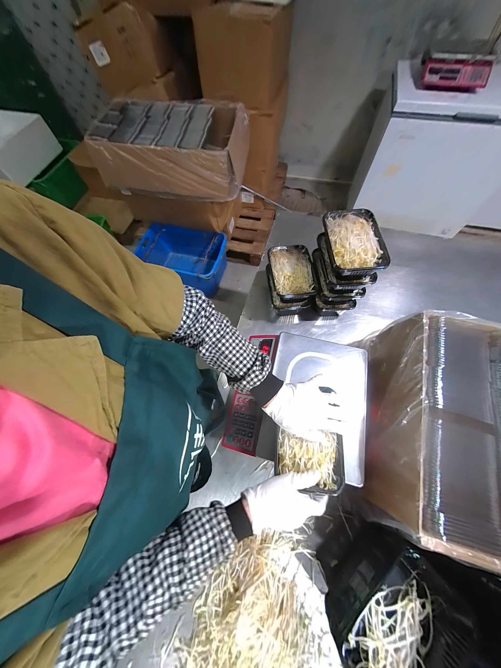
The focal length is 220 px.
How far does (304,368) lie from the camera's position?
530 millimetres

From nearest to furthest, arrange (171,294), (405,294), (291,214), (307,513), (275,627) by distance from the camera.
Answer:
(171,294) → (307,513) → (275,627) → (405,294) → (291,214)

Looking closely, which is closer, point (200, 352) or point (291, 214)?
point (200, 352)

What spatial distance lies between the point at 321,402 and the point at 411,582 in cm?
32.3

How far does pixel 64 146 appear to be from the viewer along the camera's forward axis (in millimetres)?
1697

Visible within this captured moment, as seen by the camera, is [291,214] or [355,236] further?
[291,214]

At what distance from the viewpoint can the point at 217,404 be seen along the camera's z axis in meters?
0.55

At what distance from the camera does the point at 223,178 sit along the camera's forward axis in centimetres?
105.9

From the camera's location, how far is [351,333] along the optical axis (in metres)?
0.68

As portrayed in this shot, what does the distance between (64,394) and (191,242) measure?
1638mm

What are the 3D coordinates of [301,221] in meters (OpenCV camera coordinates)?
(0.205, -0.454, 0.878)

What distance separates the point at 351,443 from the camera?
42.9 cm

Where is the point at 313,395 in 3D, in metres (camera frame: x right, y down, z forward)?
(0.121, 0.118, 0.417)

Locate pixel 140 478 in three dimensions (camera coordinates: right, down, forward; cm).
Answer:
(-10.8, 14.2, 21.4)

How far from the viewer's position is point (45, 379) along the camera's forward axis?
5.86 inches

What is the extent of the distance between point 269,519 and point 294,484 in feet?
0.20

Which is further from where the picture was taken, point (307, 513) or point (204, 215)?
point (204, 215)

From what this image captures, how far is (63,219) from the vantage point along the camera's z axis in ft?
0.62

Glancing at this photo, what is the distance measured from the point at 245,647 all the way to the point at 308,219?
116.6 centimetres

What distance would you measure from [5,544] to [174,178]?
1.36 m

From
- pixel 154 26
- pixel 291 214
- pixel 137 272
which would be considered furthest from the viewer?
pixel 154 26

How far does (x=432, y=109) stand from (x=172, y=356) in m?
1.73

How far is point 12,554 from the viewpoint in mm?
127
